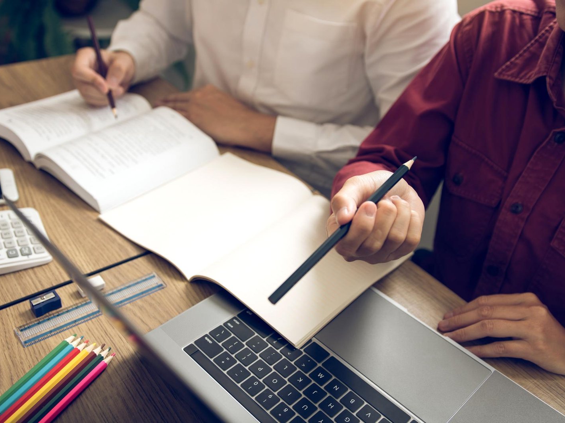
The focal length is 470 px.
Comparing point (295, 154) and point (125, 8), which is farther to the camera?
point (125, 8)

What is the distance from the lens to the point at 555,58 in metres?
0.70

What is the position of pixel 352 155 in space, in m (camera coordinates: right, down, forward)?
(0.15, -0.12, 1.03)

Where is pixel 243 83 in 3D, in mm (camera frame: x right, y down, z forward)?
(-94, -314, 1143)

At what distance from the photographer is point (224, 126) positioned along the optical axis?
0.98 metres

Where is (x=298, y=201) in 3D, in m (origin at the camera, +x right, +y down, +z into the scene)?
(0.03, -0.02, 0.82)

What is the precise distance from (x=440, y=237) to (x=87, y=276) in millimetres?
657

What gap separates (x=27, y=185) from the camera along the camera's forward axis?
2.64 feet

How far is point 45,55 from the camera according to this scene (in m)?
1.97

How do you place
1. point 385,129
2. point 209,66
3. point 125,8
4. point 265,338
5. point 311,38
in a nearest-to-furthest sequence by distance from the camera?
point 265,338 → point 385,129 → point 311,38 → point 209,66 → point 125,8

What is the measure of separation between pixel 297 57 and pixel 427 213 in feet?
2.23

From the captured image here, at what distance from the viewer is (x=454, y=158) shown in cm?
84

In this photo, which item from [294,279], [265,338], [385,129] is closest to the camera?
[294,279]

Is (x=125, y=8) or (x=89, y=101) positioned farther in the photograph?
(x=125, y=8)

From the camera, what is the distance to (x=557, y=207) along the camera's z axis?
72 centimetres

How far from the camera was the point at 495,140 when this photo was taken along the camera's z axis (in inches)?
30.7

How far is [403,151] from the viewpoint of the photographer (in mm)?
821

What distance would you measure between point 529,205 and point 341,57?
0.50 m

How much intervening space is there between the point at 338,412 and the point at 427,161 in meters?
0.49

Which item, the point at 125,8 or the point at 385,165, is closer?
the point at 385,165

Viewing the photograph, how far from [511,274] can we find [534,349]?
237 mm

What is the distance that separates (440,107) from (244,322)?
496mm

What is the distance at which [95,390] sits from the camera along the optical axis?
0.51 m
